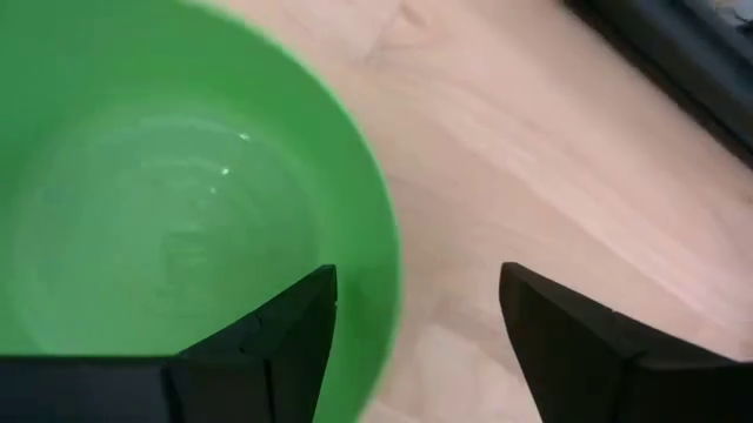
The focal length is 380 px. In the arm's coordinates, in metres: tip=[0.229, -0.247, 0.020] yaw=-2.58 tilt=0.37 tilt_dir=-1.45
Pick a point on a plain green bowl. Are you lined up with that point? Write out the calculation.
Plain green bowl: at (192, 182)
Going straight down, the gripper lands at: (396, 263)
Offset right in the picture: about -0.067 m
Offset up in the picture: about 0.028 m
Picture right, in the arm's axes = (cos(yaw), sin(yaw)) = (cos(-2.58), sin(-2.58)) = (-0.846, -0.533)
Picture up, in the arm's axes = (-sin(yaw), cos(yaw)) = (0.533, -0.846)
Move = offset right * picture right + offset up * picture up = -0.067 * (-0.846, -0.533) + 0.028 * (0.533, -0.846) = (0.072, 0.012) m
New position = tip + move = (0.229, -0.247) + (0.072, 0.012) = (0.301, -0.235) m
Distance to move = sqrt(0.072^2 + 0.012^2) = 0.073 m
Lined up (within 0.02 m)? 0.073 >= 0.02, so no
